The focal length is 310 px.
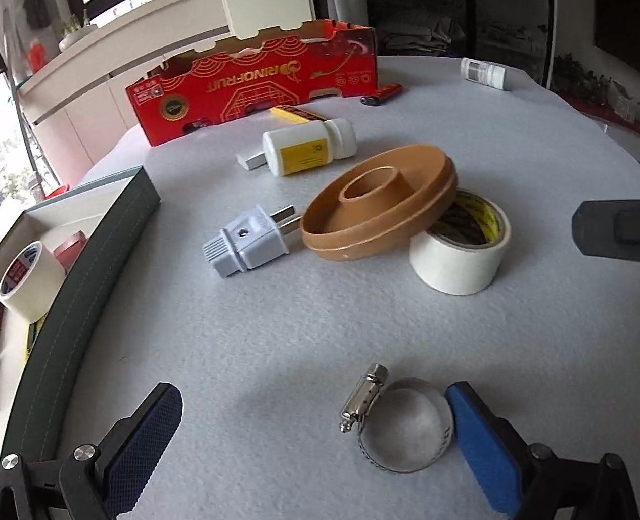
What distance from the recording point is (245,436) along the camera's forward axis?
0.106 meters

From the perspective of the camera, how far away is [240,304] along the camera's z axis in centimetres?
15.1

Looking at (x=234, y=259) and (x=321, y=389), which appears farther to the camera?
(x=234, y=259)

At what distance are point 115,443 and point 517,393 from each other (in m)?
0.148

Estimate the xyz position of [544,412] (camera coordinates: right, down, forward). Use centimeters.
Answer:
(9.7, 6.1, 9.4)

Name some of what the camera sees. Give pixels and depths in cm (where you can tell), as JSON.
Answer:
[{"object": "grey felt table", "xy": [268, 331], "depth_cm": 13.9}, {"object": "small grey block", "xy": [250, 159], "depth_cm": 23.5}, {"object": "yellow-labelled white bottle", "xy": [309, 146], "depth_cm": 20.5}, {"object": "lighter", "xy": [382, 95], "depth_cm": 31.7}, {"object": "tape roll", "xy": [29, 275]}, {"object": "red cardboard box", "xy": [258, 88], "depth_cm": 31.5}]

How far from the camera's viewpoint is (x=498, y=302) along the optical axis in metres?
0.134

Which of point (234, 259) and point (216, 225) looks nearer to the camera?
point (234, 259)

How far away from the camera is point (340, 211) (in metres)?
0.161

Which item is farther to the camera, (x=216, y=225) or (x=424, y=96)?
(x=424, y=96)

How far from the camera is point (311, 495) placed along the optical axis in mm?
88

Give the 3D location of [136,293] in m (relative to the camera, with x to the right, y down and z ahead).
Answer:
(-0.112, 0.018, 0.166)

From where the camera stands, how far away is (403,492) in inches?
3.36

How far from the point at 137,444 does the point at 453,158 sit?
0.863ft

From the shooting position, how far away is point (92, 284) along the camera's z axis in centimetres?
15.2

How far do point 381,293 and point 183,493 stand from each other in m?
0.127

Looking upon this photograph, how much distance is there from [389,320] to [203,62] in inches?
12.72

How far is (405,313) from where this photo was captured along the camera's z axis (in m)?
0.137
